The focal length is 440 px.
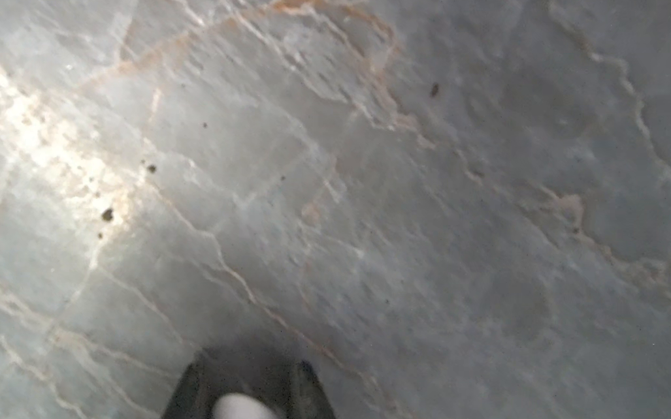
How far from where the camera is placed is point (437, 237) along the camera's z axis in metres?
0.100

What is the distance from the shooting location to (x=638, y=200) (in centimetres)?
10.7

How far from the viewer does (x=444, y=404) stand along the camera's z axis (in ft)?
0.367

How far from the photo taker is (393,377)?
0.353 feet

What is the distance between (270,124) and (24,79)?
0.050 meters

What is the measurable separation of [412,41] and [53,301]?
0.090m

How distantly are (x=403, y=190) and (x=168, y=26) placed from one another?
57mm

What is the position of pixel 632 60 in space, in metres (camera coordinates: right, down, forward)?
(0.058, -0.029, 0.098)

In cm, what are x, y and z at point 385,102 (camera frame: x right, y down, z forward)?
(1.0, -2.0, 9.0)

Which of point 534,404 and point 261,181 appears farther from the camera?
point 534,404

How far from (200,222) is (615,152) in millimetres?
86

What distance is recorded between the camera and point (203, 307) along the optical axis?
0.310 ft

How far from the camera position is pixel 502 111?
0.095 metres

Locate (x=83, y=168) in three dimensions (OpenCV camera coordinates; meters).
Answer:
(-0.051, -0.007, 0.081)

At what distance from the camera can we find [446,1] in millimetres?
87

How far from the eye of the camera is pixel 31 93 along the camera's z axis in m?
0.075

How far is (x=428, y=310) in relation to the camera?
105mm

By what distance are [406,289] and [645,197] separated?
2.06 inches

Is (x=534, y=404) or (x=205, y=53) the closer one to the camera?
(x=205, y=53)

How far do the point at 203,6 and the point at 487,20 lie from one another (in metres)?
0.055
